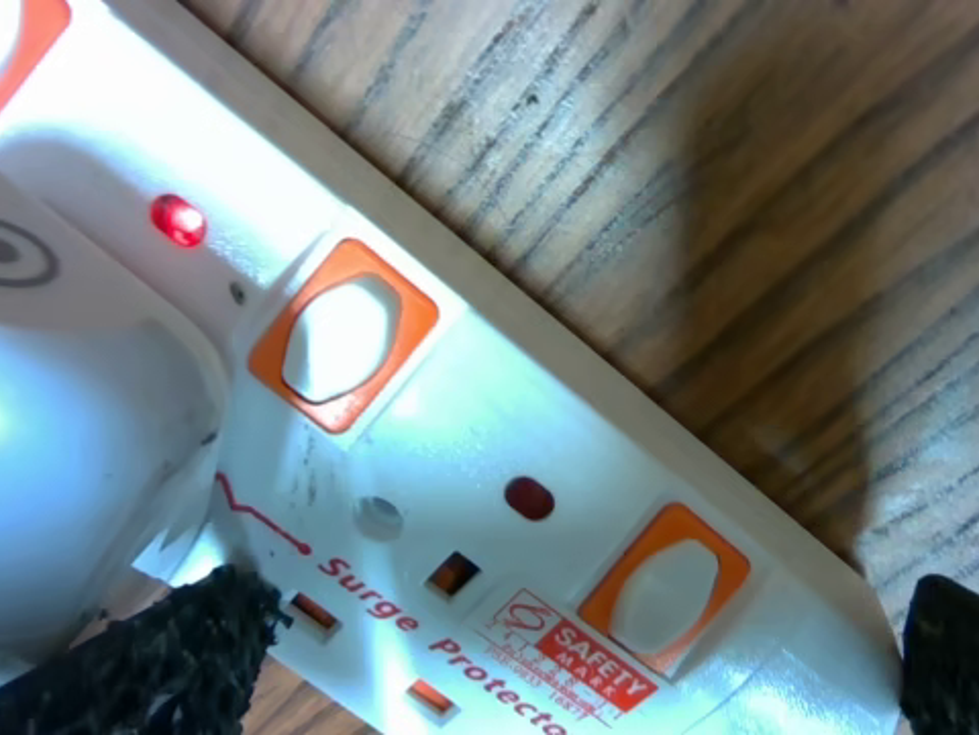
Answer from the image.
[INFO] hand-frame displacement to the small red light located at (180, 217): left by 4.8 cm, up by 5.4 cm, forward by 0.7 cm
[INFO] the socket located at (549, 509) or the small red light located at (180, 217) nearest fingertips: the socket
